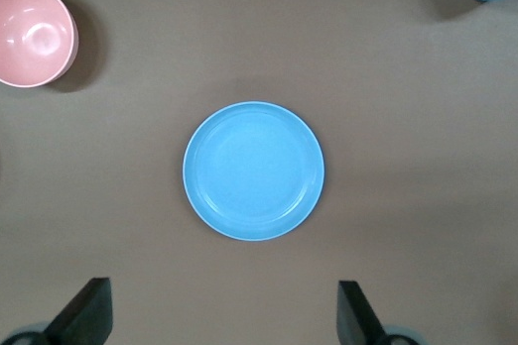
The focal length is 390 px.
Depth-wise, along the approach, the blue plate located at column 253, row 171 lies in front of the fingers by 15.5 in.
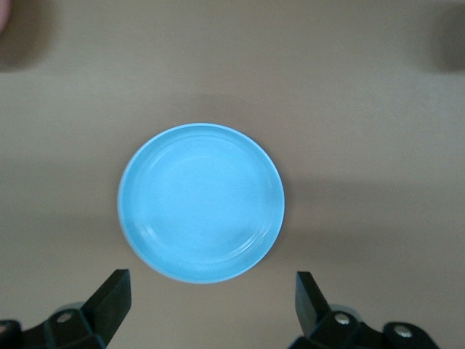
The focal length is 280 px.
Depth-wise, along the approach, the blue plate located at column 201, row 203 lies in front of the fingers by 7.6 in.
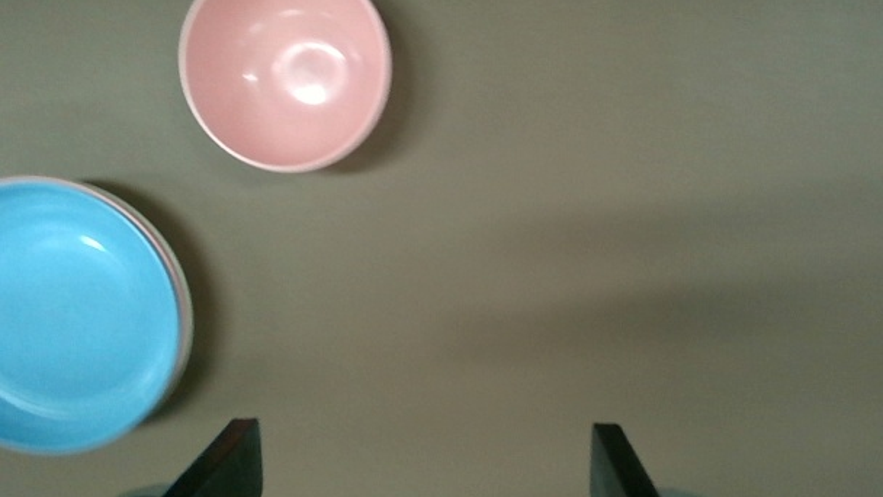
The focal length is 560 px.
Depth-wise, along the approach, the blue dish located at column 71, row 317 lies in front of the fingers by 10.5 in.
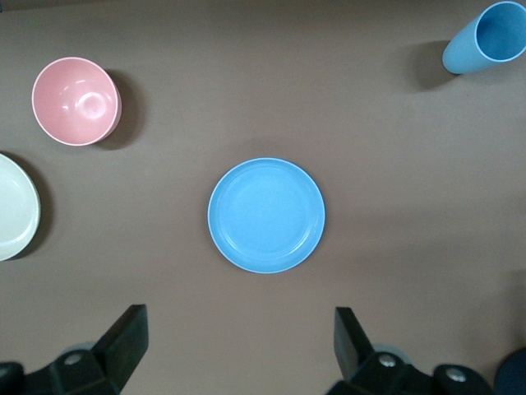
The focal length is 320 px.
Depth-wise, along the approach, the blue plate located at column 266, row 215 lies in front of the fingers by 15.5 in.
